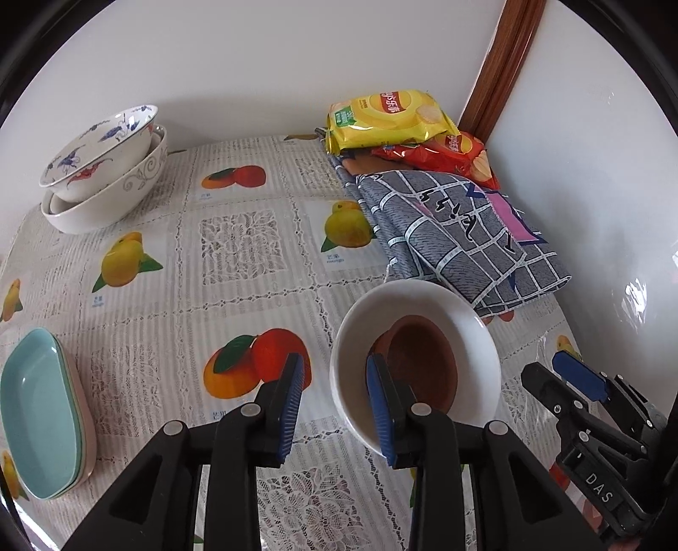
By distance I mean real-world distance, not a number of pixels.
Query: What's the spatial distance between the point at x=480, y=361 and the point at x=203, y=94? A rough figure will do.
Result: Roughly 47 cm in a straight line.
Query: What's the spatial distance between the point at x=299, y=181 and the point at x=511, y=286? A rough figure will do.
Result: Roughly 29 cm in a straight line.
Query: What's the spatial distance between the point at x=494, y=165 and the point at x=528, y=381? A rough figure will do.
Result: Roughly 53 cm in a straight line.
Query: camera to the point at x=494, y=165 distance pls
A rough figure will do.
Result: The point at x=494, y=165 sits about 45 cm away.
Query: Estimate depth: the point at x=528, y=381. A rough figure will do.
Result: It's 12 cm away.
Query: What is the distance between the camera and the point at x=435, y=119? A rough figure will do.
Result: The camera is 27 cm from the point at x=435, y=119.
